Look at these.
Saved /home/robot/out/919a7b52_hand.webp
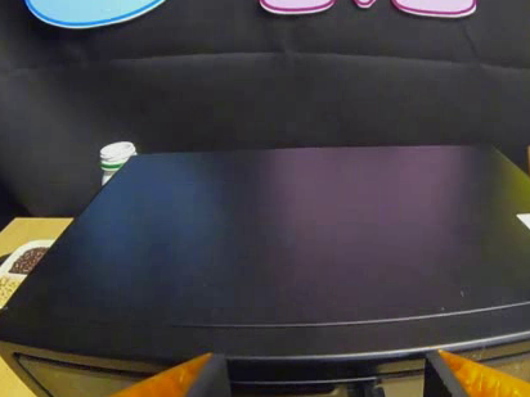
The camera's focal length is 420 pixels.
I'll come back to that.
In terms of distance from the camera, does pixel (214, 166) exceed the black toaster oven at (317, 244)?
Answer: Yes
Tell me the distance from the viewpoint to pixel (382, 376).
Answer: ~147 mm
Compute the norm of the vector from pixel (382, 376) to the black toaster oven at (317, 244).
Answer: ~85 mm
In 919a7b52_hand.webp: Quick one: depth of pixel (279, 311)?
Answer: ~170 mm
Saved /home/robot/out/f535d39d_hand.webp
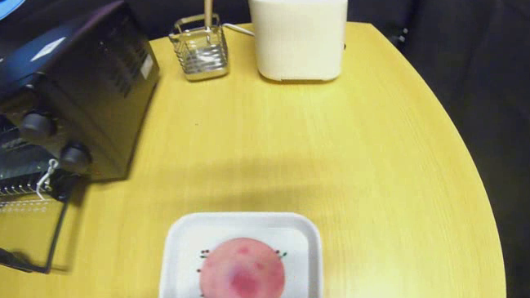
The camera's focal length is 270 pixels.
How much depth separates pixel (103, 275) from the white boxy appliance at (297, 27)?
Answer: ~78 mm
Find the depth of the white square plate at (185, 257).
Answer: ~241 mm
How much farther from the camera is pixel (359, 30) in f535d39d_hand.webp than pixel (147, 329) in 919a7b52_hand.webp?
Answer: 384 mm
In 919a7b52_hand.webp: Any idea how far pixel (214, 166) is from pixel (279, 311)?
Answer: ~167 mm
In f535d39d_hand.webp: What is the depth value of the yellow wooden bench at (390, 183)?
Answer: ~275 mm
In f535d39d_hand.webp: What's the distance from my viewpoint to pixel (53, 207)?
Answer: ~287 mm
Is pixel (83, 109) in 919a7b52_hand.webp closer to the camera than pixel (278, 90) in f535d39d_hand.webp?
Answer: No
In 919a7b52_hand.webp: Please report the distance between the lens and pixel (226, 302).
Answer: ~177 mm
